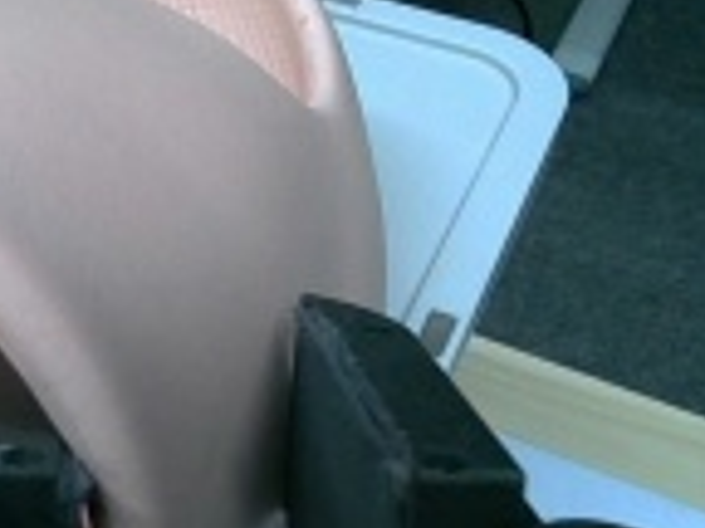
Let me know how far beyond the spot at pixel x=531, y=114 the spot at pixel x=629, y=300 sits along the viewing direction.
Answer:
Around 3.9 feet.
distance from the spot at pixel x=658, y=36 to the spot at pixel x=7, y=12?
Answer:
Around 6.0 feet.
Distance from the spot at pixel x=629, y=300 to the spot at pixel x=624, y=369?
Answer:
Around 0.4 feet.
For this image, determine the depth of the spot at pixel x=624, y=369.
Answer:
Around 4.4 feet.
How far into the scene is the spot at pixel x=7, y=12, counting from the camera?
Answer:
Around 0.4 feet.
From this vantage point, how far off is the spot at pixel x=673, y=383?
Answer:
Around 4.4 feet.
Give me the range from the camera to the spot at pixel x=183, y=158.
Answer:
Around 0.4 feet.
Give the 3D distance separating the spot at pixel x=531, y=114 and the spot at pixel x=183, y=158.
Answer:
Around 0.4 feet.
